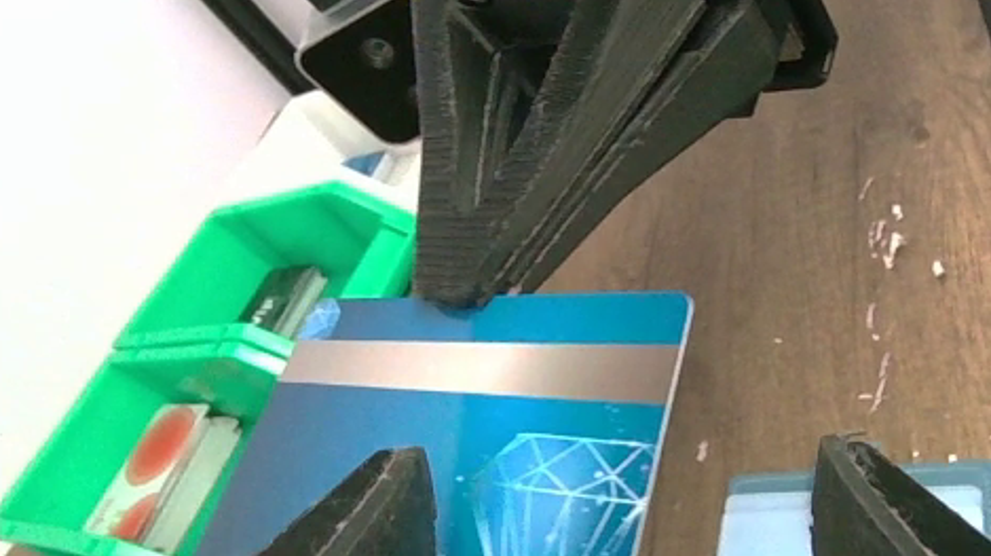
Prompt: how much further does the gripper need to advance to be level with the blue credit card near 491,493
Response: 0.015 meters

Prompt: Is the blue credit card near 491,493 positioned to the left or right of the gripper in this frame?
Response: left

